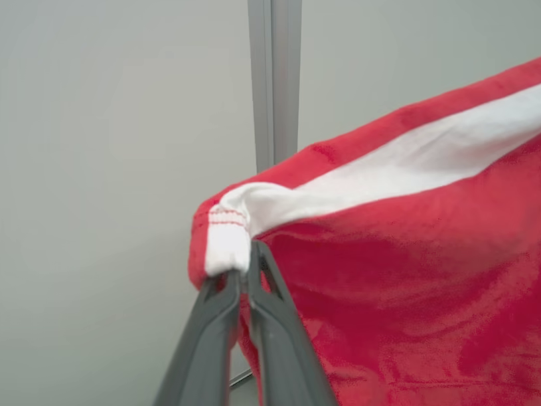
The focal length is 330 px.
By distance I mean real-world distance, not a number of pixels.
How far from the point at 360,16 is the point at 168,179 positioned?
306 millimetres

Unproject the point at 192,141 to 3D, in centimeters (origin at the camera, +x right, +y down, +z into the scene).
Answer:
(-8.6, -6.8, 35.8)

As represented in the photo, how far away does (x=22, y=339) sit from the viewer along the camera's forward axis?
0.348 metres

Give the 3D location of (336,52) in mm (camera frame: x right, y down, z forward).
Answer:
(83, -188, 417)

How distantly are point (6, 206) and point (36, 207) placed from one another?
24 millimetres

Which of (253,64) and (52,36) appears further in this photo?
(253,64)

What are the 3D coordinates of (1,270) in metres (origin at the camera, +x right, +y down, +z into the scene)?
(-0.267, 0.068, 0.305)

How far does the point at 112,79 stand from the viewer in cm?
28.6

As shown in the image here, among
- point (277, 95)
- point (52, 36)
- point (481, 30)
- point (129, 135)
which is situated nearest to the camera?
point (52, 36)

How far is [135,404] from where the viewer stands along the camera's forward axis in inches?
19.60

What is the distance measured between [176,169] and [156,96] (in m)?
0.082

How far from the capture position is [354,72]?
1.456 ft

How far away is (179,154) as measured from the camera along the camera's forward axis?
0.356 metres

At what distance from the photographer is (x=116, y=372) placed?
1.463ft

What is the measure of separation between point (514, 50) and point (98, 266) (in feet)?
2.409

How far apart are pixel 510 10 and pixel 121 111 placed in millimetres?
607

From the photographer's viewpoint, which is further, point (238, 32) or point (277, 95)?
point (277, 95)

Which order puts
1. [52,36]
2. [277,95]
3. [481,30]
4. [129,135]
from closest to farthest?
[52,36] < [129,135] < [277,95] < [481,30]

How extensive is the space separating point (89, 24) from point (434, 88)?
488 millimetres

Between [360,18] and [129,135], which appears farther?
[360,18]

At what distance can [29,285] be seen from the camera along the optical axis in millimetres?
327

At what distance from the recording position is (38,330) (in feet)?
1.165

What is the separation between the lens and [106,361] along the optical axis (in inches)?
16.84
